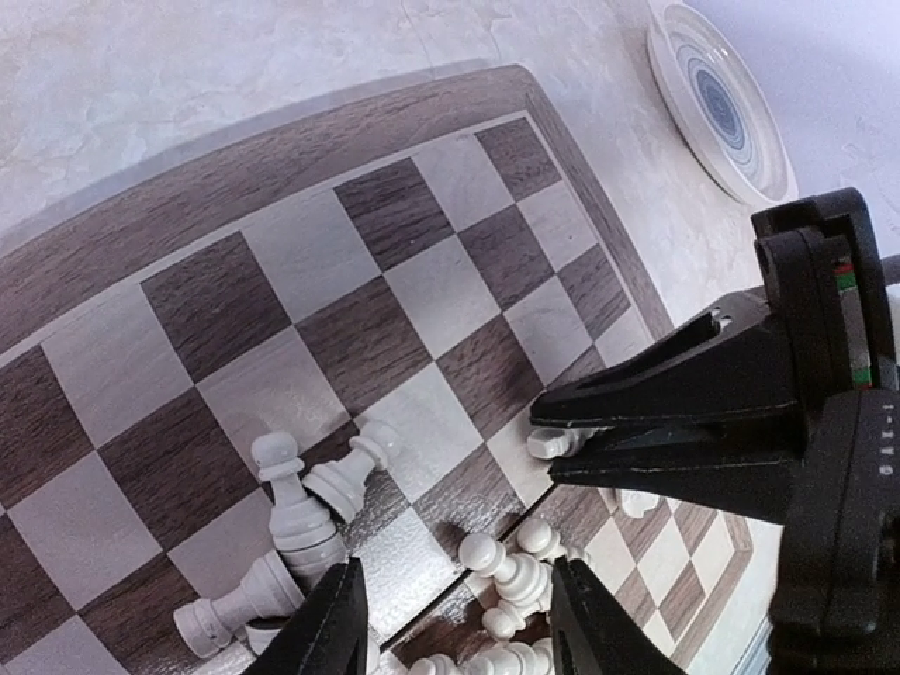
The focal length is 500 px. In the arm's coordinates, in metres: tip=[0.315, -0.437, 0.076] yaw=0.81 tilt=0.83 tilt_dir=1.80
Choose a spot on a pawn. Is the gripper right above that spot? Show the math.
Pawn: pixel (335, 481)
Where the gripper would land: (457, 584)
Error right in the image ≈ -0.017 m
Error up in the image ≈ 0.021 m
Image right, in the arm's axes = (cos(yaw), sin(yaw)) = (cos(0.81), sin(0.81)) = (0.689, 0.724)
Image up, in the arm's axes = (-sin(yaw), cos(yaw)) = (-0.724, 0.689)
Move = error right · image right + error up · image up = -0.017 · (0.689, 0.724) + 0.021 · (-0.724, 0.689) = (-0.027, 0.002) m
New position = tip + move = (0.315, -0.437) + (-0.027, 0.002) = (0.288, -0.435) m
Distance to move = √((-0.027)² + 0.002²) = 0.027 m
Lined up (within 0.02 m)? 0.027 ≥ 0.02, so no
